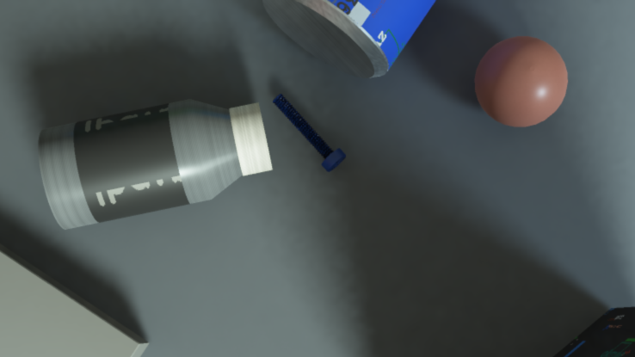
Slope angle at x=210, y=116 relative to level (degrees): 41°
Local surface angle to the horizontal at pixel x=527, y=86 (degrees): 23°
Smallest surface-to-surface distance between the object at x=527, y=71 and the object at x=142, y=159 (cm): 9.6 cm
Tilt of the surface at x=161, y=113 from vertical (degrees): 48°
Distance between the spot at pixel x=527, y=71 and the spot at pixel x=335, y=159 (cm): 9.0 cm
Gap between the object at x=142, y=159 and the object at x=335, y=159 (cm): 1.1 cm
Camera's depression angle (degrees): 80°
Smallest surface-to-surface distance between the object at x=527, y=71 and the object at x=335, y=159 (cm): 6.3 cm
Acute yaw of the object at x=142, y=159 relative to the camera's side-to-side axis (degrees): 12°
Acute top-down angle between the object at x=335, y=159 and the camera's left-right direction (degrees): 48°
